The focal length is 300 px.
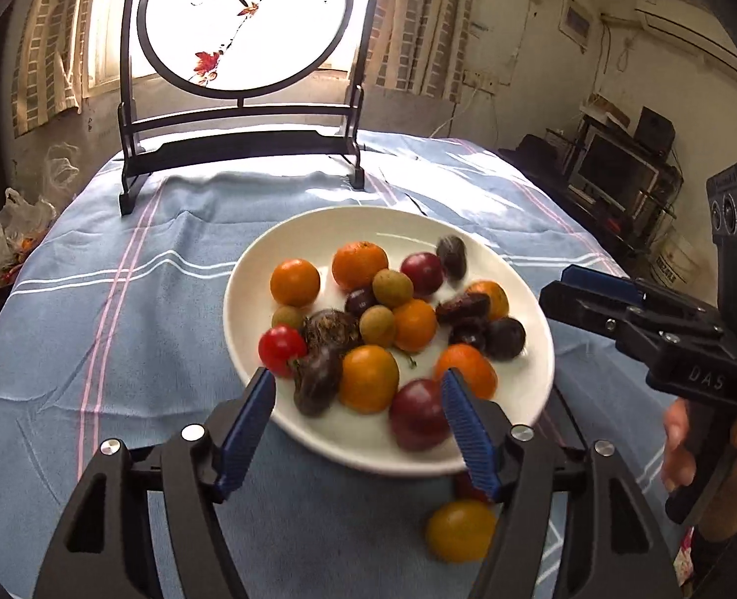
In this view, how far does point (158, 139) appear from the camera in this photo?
472 millimetres

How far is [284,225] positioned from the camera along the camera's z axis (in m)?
0.259

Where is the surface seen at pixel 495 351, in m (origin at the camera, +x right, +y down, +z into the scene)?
(0.098, 0.040, 0.218)

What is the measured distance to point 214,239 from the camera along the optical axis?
0.933 ft

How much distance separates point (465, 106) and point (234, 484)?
56.29 inches

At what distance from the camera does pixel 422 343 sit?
0.206m

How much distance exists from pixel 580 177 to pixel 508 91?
0.605m

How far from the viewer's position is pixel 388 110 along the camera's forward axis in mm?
1035

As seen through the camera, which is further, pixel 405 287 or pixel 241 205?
pixel 241 205

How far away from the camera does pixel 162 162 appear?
1.093 ft

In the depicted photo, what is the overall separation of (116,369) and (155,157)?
32.9cm

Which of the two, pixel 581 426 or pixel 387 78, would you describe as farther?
pixel 387 78

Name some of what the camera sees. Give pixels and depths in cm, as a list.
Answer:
- blurred dark fruit (317, 378): 15.7 cm
- white plate (361, 212): 30.1 cm
- dark round fruit (453, 256): 26.1 cm
- yellow tomato (461, 529): 11.3 cm

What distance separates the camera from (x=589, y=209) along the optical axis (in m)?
0.904

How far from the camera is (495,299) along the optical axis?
23.2cm

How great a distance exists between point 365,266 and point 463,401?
15.2 cm

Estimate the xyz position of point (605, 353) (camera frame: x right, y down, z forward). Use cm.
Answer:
(25.1, 5.7, 24.5)

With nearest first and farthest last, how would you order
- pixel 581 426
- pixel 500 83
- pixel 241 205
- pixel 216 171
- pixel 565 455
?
1. pixel 565 455
2. pixel 581 426
3. pixel 241 205
4. pixel 216 171
5. pixel 500 83
